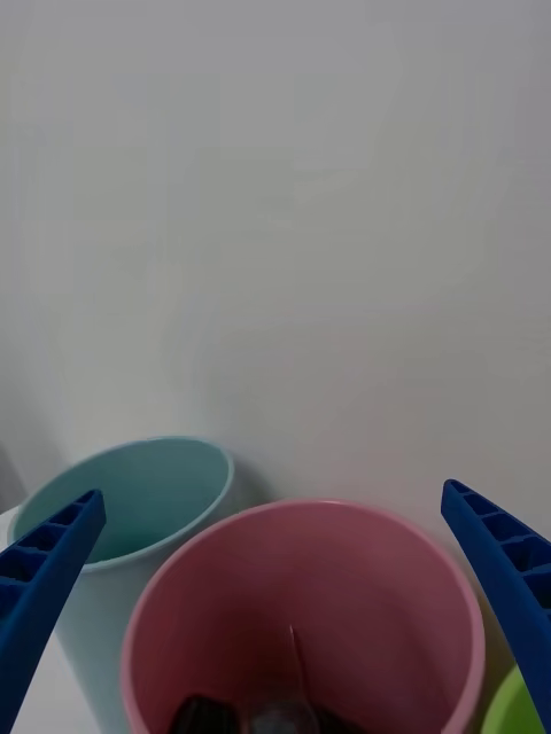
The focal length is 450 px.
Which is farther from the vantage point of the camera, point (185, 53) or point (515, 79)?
point (185, 53)

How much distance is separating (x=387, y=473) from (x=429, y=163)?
17.8 centimetres

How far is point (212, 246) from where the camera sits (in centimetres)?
32.9

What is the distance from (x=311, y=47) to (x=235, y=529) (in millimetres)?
275

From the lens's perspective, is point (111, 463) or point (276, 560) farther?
point (111, 463)

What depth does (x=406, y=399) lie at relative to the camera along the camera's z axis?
25.4 centimetres

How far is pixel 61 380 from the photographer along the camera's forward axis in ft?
2.15

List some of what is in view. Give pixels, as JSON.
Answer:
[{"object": "bottle", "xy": [276, 712]}]

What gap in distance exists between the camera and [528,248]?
0.620 ft

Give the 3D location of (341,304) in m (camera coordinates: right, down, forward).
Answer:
(0.041, -0.039, 0.264)

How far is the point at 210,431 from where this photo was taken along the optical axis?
0.42m

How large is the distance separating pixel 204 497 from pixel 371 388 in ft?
0.70

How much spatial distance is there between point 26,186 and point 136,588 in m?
0.47

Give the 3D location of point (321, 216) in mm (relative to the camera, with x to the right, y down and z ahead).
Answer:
(29, -87, 253)

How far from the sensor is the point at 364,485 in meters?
0.30

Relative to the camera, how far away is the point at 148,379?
18.43 inches

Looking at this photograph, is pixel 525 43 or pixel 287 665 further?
pixel 287 665

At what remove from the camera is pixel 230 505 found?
0.33m
